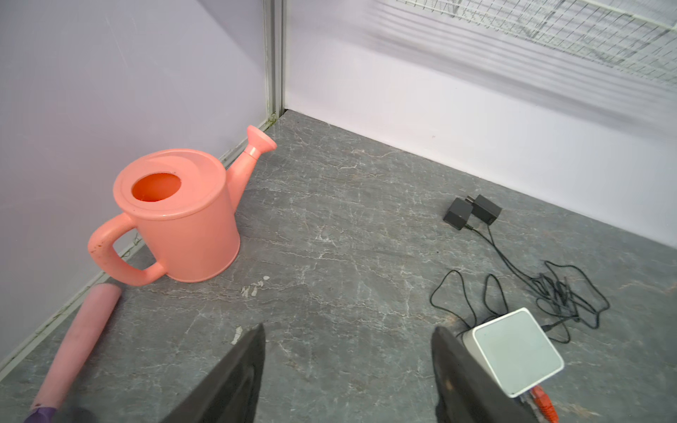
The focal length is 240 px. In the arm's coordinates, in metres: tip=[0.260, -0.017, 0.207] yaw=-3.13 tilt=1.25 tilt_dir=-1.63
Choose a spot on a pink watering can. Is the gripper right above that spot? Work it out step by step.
Pink watering can: pixel (177, 194)
Going straight down, the gripper lands at: (298, 413)
Error right in the image ≈ -0.140 m
Error up in the image ≈ 0.140 m
Image right, in the arm's axes = (cos(yaw), sin(yaw)) = (cos(-3.13), sin(-3.13)) = (-1.000, -0.012)
Image up, in the arm's axes = (-sin(yaw), cos(yaw)) = (0.012, -1.000)
Move = error right · image right + error up · image up = -0.140 · (-1.000, -0.012) + 0.140 · (0.012, -1.000) = (0.142, -0.138) m
Goal = tip + move = (0.260, -0.017) + (0.142, -0.138) = (0.402, -0.155) m
Length of the move = √(0.142² + (-0.138)²) = 0.198 m
Lined up (within 0.02 m)? 0.198 ≥ 0.02, so no
